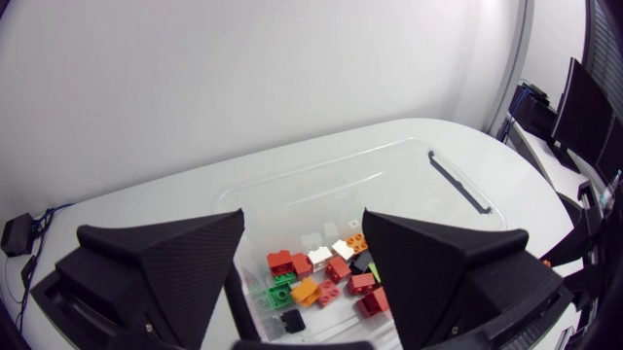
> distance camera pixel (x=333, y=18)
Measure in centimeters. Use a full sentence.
From the viewpoint of this photo, pixel (x=333, y=18) is 40.9 cm away.
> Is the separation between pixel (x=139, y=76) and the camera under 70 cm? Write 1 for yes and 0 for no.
1
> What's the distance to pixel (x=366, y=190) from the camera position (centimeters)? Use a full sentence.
The estimated depth of pixel (x=366, y=190) from the camera is 28.4 cm.
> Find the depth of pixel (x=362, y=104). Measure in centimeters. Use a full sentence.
From the lens, pixel (x=362, y=104) is about 60.1 cm away.
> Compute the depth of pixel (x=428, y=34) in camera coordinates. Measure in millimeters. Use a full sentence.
Measured from the camera, pixel (x=428, y=34) is 531 mm away.
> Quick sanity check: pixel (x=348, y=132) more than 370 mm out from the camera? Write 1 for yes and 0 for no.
1
